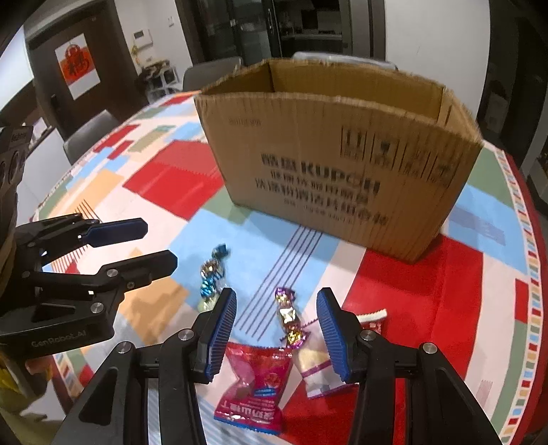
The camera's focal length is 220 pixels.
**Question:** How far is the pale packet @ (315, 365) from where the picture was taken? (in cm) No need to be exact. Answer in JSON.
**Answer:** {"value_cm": 15}

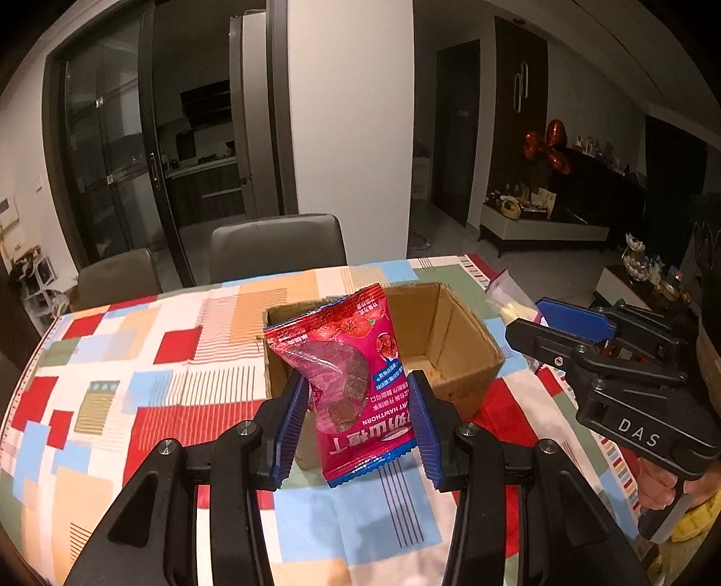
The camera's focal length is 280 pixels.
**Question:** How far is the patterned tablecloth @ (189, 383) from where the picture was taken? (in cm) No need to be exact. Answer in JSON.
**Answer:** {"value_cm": 41}

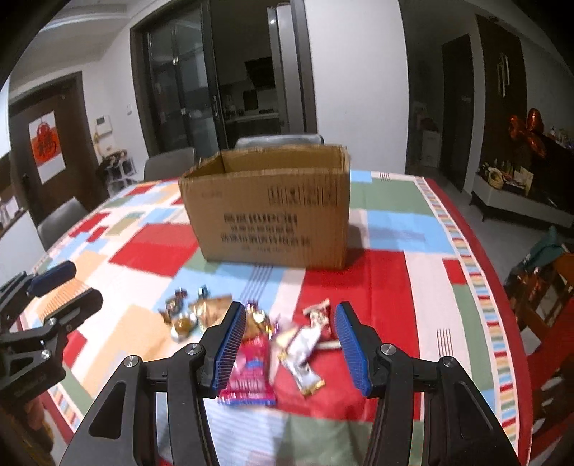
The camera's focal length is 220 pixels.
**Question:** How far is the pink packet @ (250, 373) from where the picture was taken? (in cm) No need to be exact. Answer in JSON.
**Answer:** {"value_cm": 19}

